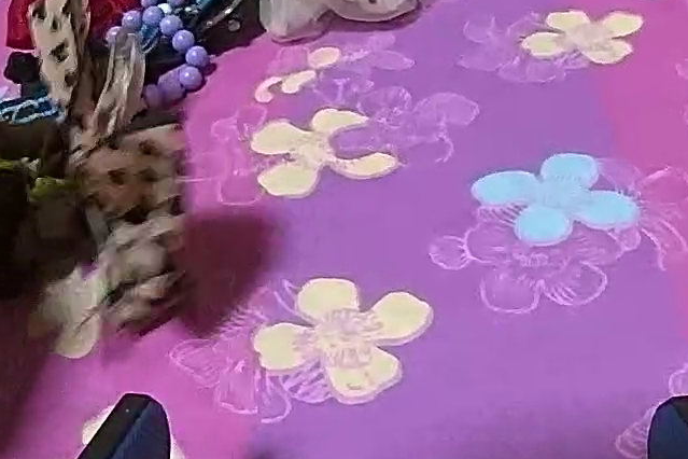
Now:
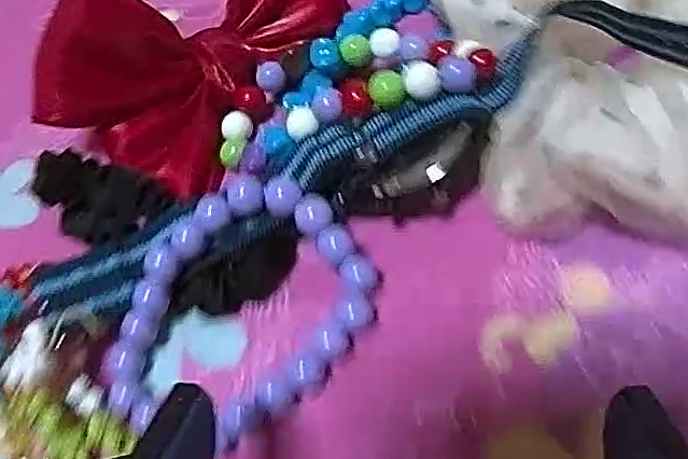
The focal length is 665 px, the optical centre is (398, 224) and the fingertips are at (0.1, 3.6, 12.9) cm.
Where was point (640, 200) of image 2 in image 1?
out of view
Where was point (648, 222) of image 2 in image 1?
[358, 12]
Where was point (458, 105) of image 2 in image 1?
out of view
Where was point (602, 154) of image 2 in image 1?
out of view
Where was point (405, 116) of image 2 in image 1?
out of view
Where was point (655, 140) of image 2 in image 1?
out of view
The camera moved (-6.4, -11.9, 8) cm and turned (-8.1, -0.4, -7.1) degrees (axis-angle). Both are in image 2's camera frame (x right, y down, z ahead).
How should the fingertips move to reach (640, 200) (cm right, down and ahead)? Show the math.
In image 1: out of view, so can't triangulate
Depth ≈ 15.4 cm
Right of the camera ≈ 5.9 cm
Down from the camera ≈ -0.6 cm
Offset = (right, down, depth) − fingertips = (5.9, -0.6, 15.4) − (0.1, 3.6, 12.9) = (5.8, -4.2, 2.5) cm
Is that point where the fingertips would close? no
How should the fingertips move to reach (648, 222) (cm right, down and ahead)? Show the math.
In image 1: (358, 12)
Lens distortion: small
With the camera's turn undone = (358, 12) rotated by (8.1, 0.4, 7.1) degrees = (395, -100)
Shift in y = -100 − 222 = -322 px
Pixels from centre = -100 − 224 = -324 px
Depth = (focal length × move down − pixels from centre × move ahead) / shift = (665 × (-11.9) − (-324) × 8) / (-322) = (-7913.5 − (-2592)) / (-322) = -5321.5 / (-322) = 16.5 cm
Right of the camera ≈ 6.5 cm
Down from the camera ≈ -0.1 cm
Offset = (right, down, depth) − fingertips = (6.5, -0.1, 16.5) − (0.1, 3.6, 12.9) = (6.4, -3.7, 3.6) cm
Is that point where the fingertips would close? no
